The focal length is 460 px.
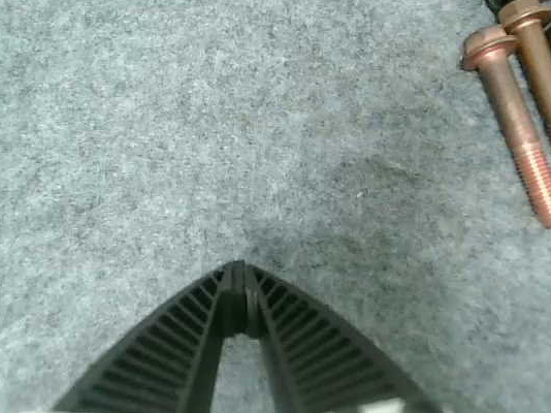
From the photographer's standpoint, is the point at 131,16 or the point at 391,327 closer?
the point at 391,327

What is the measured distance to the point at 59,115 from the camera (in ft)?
0.58

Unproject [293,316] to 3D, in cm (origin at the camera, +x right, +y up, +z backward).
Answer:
(0.4, -2.5, -10.7)

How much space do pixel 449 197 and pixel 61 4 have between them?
0.17m

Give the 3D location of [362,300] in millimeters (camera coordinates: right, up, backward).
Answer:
(29, -32, -158)

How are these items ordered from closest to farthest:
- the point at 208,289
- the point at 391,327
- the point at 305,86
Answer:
1. the point at 208,289
2. the point at 391,327
3. the point at 305,86

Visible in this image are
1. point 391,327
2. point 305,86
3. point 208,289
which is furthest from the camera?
point 305,86

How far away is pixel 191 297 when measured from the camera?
0.11 meters

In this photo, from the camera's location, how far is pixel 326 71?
181 millimetres

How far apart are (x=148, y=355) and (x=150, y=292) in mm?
68

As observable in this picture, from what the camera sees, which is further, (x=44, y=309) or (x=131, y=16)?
(x=131, y=16)

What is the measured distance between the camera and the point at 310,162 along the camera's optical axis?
17.1 centimetres

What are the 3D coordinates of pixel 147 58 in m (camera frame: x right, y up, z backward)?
(-0.051, 0.059, -0.183)

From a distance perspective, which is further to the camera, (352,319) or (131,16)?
(131,16)

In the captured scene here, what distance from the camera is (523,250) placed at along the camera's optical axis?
0.16m

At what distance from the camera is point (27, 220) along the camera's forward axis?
0.17 m

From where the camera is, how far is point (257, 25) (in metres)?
0.19

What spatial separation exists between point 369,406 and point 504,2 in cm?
17.3

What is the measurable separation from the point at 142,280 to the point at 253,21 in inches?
4.35

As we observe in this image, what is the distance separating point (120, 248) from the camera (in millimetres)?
163

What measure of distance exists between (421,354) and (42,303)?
126 millimetres

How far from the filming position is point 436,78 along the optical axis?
0.591ft
